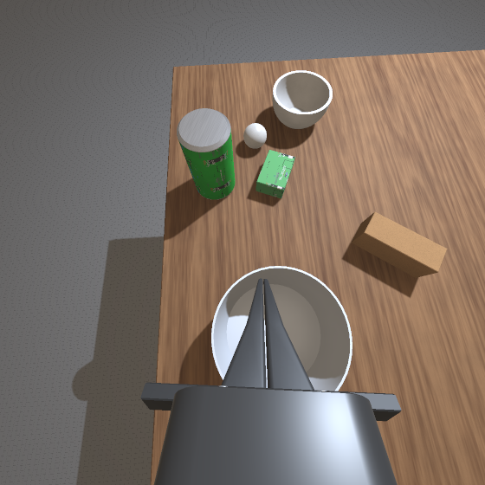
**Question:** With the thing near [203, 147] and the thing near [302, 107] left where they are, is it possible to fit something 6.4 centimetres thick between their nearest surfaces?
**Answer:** Yes

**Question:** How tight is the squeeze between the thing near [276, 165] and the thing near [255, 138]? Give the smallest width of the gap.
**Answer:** Approximately 2.1 centimetres

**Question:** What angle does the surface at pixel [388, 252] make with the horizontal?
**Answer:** Approximately 90°

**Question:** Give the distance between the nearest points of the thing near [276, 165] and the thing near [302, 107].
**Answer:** Approximately 6.0 centimetres

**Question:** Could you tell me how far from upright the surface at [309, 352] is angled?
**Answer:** Approximately 90°

